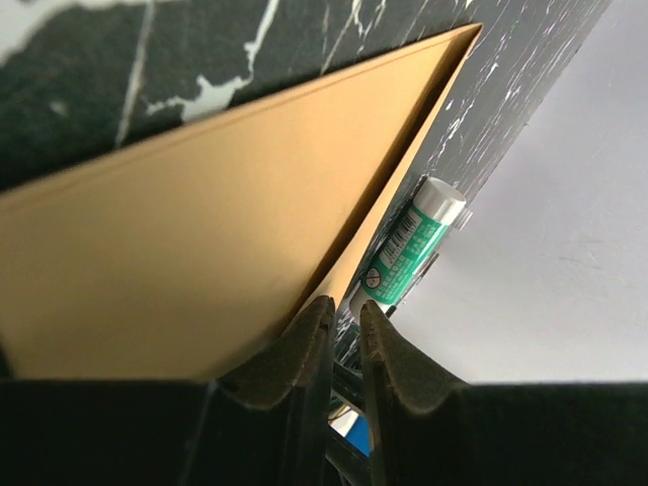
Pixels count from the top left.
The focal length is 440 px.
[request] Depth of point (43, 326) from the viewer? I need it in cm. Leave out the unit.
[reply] 4.4
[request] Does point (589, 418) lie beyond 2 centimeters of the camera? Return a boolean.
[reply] true
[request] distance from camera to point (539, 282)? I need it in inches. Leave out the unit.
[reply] 29.5
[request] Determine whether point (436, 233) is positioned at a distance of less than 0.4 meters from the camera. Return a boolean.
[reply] true
